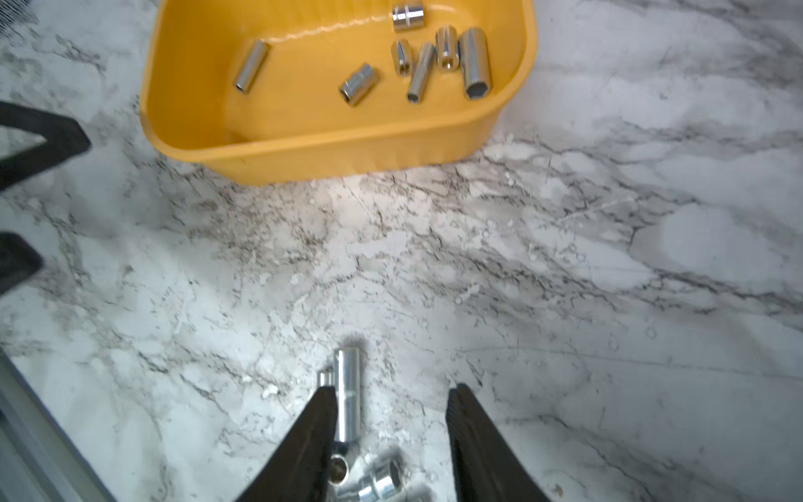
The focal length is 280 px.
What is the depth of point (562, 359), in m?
0.169
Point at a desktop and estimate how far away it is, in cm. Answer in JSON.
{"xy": [566, 261], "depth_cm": 18.2}
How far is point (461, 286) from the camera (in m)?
0.188
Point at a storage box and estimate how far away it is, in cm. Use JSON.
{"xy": [348, 152], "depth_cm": 17.1}
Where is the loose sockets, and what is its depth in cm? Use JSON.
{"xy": [348, 392], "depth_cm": 17.0}
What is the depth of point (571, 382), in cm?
16.6
